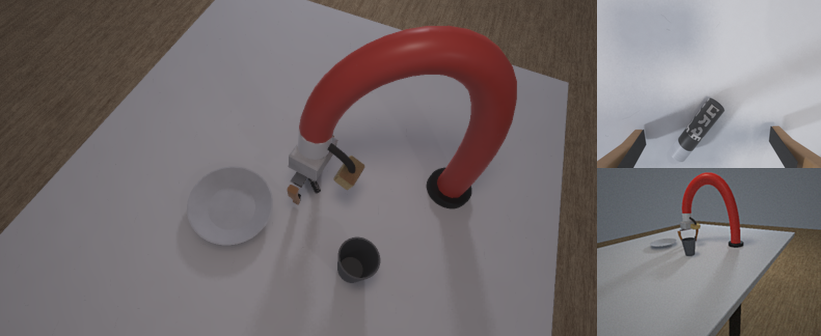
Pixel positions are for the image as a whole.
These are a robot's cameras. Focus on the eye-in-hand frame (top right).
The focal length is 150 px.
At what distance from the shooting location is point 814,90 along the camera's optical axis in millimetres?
116

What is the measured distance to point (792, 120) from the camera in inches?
4.83

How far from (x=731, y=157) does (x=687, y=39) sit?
0.332 ft

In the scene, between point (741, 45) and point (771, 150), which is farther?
point (771, 150)

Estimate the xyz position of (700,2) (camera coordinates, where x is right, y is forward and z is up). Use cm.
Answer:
(-0.5, 9.6, 5.1)

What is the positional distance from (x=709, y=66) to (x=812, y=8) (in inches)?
3.01

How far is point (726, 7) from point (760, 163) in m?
0.126

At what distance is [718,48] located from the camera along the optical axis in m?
0.104

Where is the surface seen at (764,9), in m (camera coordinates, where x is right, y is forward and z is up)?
(0.035, 0.099, 0.048)

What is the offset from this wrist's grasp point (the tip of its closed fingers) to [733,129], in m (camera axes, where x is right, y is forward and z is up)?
(0.020, 0.005, 0.003)

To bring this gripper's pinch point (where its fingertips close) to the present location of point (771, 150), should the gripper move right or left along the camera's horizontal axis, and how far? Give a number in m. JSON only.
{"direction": "right", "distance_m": 0.053}

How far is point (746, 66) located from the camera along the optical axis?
0.108m

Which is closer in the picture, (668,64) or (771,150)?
(668,64)

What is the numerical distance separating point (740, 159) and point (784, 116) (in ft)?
0.170

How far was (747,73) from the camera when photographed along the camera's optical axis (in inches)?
4.33

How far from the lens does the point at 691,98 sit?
113mm

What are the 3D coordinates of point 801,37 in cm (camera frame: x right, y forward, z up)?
(6.3, 10.5, 3.2)

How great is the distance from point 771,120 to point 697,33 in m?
0.086

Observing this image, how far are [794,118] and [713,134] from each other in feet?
0.216

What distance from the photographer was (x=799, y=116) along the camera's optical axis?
122 mm

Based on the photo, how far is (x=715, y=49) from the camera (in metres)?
0.104

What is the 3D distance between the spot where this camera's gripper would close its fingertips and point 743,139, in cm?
3.0

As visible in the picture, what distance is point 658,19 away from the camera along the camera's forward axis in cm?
9.7
